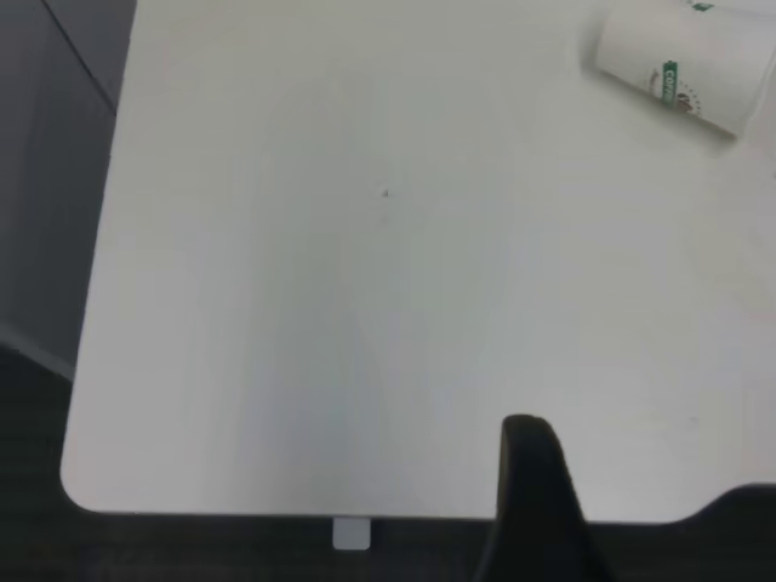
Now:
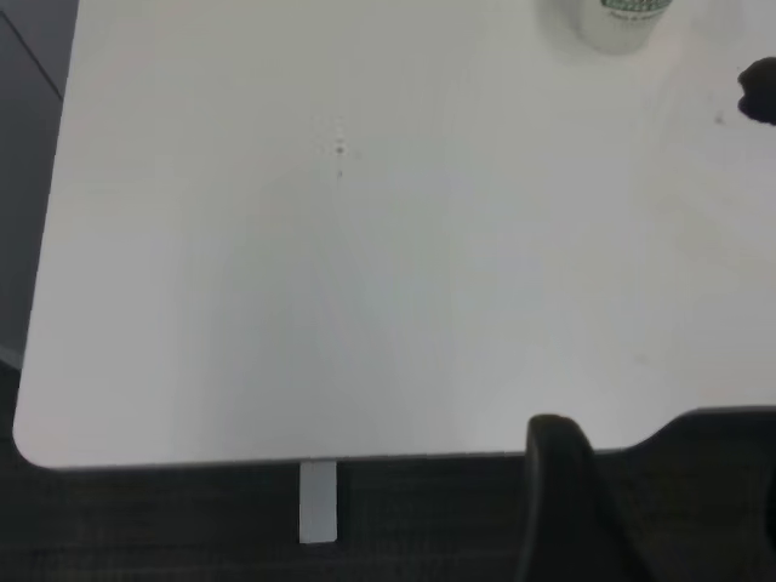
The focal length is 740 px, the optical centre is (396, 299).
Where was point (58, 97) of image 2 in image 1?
[109, 108]
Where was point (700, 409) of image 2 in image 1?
[753, 484]
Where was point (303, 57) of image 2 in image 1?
[353, 97]
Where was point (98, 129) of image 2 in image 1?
[148, 166]
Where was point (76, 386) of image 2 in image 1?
[120, 428]
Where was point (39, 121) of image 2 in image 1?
[89, 130]
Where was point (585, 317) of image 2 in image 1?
[633, 379]
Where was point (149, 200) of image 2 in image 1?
[196, 241]
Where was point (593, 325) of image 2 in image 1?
[641, 389]
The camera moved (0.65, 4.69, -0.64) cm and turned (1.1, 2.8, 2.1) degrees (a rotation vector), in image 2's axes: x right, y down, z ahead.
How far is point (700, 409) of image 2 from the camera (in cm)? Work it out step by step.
Match in image 1: (753, 484)
Lens distortion: small
Without the rotation = (753, 484) rotated by (-1.1, -2.8, -2.1) degrees = (718, 483)
Parallax in y = 483 − 409 = 74 px
Pixels from centre = 483 − 299 = 184 px
Depth = (focal length × move down − pixels from centre × move ahead) ÷ parallax = (740 × 4.69 − 184 × (-0.64)) ÷ 74 = (3470.6 − (-117.76)) ÷ 74 = 3588.36 ÷ 74 = 48.5 cm
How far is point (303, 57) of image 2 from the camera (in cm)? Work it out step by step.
Match in image 1: (353, 97)
Lens distortion: small
Without the rotation = (353, 97) rotated by (-1.1, -2.8, -2.1) degrees = (310, 114)
Parallax in y = 114 − 57 = 57 px
Pixels from centre = 114 − 299 = -185 px
Depth = (focal length × move down − pixels from centre × move ahead) ÷ parallax = (740 × 4.69 − (-185) × (-0.64)) ÷ 57 = (3470.6 − 118.4) ÷ 57 = 3352.2 ÷ 57 = 58.8 cm
